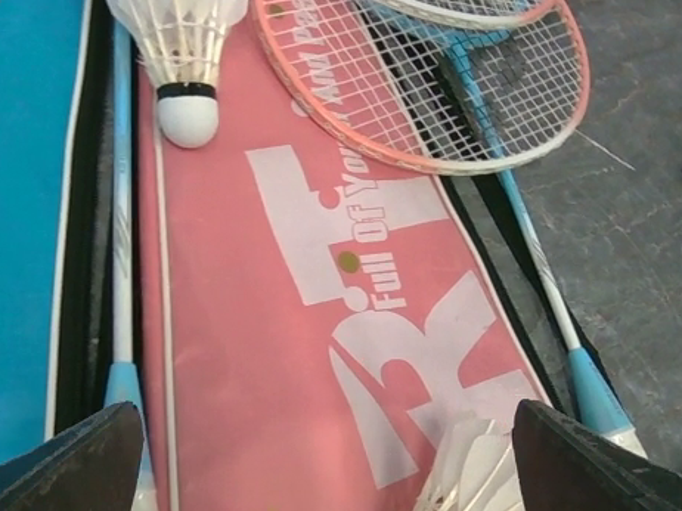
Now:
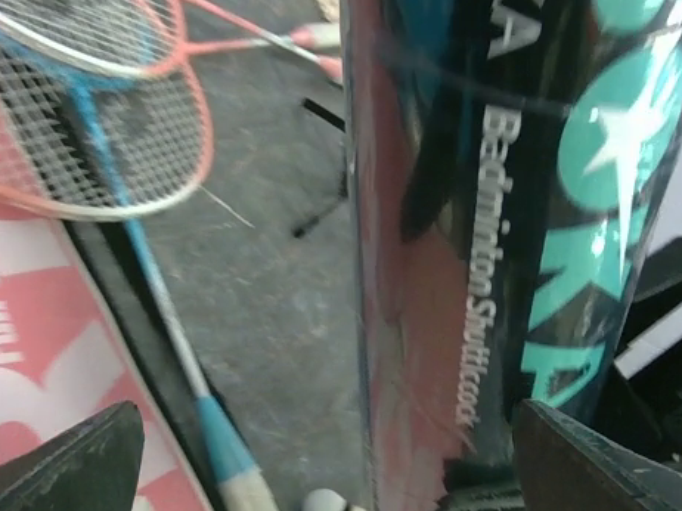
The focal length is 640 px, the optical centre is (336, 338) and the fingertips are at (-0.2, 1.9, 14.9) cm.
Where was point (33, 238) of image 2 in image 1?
[416, 195]
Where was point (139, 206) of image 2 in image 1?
[512, 156]
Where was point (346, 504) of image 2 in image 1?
out of view
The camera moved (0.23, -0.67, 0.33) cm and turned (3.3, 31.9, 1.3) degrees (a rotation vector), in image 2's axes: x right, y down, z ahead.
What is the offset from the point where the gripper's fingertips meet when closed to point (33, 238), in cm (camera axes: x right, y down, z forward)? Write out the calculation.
Same point in image 1: (416, 195)
Lens distortion: small
Corrected for the turn = (416, 195) rotated by (-3.3, -31.9, -1.3) degrees = (39, 225)
Parallax in y = 225 - 238 = -13 px
Pixels from centre = 225 - 338 = -113 px
Depth = (focal length * move down - pixels from centre * move ahead) / parallax = (640 * (-0.67) - (-113) * 0.33) / (-13) = (-428.8 - (-37.29)) / (-13) = -391.51 / (-13) = 30.1 cm
Right of the camera = (x - centre x) * depth / focal length = (33 - 336) * 30.1 / 640 = -14.3 cm
Down from the camera = (y - centre y) * depth / focal length = (238 - 338) * 30.1 / 640 = -4.7 cm
From the fingertips = (right, down, depth) - fingertips = (-14.3, -4.7, 30.1) - (-0.2, 1.9, 14.9) = (-14.1, -6.6, 15.2) cm
Would closing now pinch that exact spot? no
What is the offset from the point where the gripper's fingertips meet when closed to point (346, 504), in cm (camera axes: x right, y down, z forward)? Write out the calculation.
Same point in image 1: out of view, so can't triangulate
Estimated depth: about 39.8 cm
Right of the camera = (x - centre x) * depth / focal length = (346 - 336) * 39.8 / 640 = 0.6 cm
Down from the camera = (y - centre y) * depth / focal length = (504 - 338) * 39.8 / 640 = 10.3 cm
From the fingertips = (right, down, depth) - fingertips = (0.6, 10.3, 39.8) - (-0.2, 1.9, 14.9) = (0.8, 8.4, 24.9) cm
Would closing now pinch that exact spot? no
